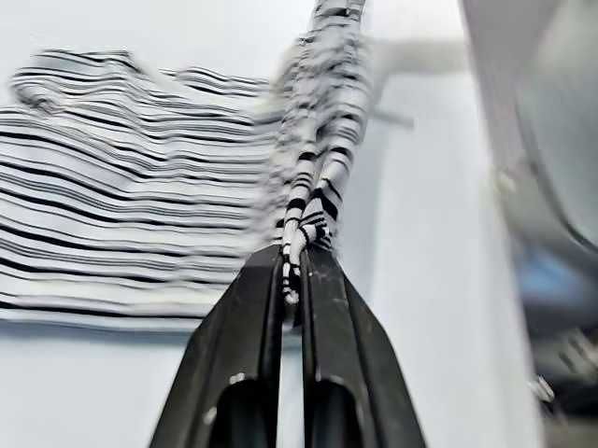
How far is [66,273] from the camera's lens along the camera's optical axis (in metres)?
0.157

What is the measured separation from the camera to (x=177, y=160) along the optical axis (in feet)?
0.668

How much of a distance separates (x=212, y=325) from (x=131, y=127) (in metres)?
0.219

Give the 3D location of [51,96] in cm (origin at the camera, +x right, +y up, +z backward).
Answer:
(-21.4, 12.2, -24.0)

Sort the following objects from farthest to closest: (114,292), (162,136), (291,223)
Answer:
(162,136) > (114,292) > (291,223)

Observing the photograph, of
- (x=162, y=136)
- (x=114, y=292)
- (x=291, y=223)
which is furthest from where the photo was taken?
(x=162, y=136)

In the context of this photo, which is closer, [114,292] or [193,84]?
[114,292]

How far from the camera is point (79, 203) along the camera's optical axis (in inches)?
7.06

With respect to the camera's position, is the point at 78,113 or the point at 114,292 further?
the point at 78,113

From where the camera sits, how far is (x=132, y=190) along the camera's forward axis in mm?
188

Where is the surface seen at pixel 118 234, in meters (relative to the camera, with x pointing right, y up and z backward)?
(-0.111, 0.002, -0.172)

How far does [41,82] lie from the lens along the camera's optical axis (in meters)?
0.246

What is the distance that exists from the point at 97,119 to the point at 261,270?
0.237m

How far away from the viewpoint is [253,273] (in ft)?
0.241

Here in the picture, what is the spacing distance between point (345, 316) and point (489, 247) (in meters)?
0.194

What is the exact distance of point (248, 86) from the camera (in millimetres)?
253

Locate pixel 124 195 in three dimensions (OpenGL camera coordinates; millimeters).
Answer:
(-116, 28, -186)

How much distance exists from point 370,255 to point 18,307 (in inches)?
8.12

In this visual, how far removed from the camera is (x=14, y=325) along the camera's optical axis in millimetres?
152

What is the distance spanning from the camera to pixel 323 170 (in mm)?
104

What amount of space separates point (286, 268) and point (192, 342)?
32 millimetres

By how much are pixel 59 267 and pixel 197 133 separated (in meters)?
0.128

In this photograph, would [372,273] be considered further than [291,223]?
Yes
